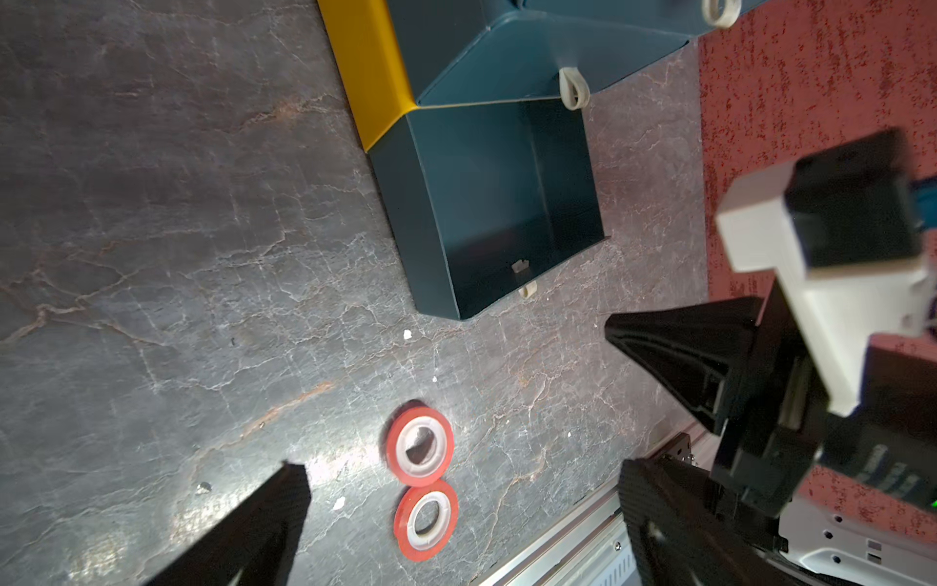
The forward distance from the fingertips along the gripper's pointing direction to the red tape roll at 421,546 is eight centimetres.
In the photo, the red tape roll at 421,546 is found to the left of the gripper.
